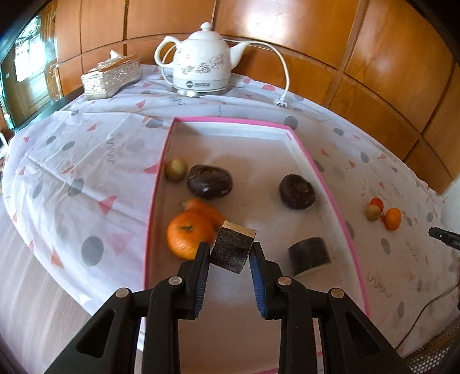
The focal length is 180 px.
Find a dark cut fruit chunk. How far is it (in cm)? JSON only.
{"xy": [233, 249], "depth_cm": 10.3}
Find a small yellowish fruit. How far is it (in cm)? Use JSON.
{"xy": [175, 169], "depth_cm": 17.9}
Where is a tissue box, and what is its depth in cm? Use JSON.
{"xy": [111, 75], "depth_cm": 30.9}
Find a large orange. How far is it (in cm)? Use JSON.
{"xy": [187, 237], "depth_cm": 12.3}
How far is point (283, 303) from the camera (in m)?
0.066
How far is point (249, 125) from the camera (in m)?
0.257
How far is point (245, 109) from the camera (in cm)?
31.0
